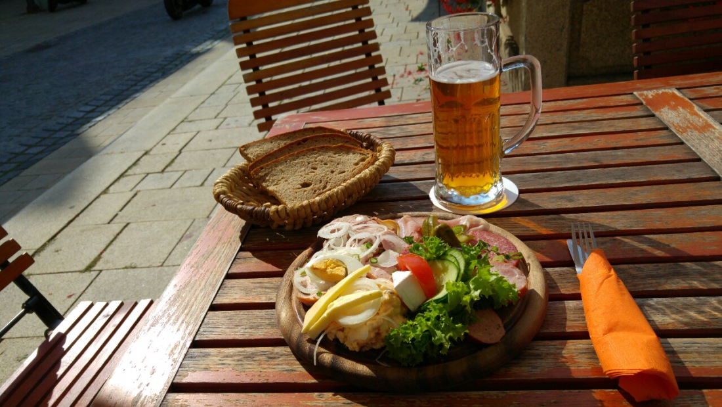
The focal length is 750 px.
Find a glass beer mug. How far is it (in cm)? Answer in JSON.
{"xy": [472, 108], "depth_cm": 83.8}
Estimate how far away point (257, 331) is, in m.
0.74
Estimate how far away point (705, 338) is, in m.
0.67
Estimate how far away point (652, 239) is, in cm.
79.3
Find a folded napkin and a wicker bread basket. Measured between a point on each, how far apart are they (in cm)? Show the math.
Folded napkin: at (623, 334), depth ~ 65.6 cm
Wicker bread basket: at (308, 210), depth ~ 85.3 cm
Gap across the image ~ 30.8 cm
Depth gap = 85.3 - 65.6 = 19.7 cm
Total distance = sqrt(gap across the image**2 + depth gap**2) = sqrt(30.8**2 + 19.7**2) = 36.6 cm
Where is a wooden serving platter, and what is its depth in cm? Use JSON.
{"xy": [430, 370], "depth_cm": 64.7}
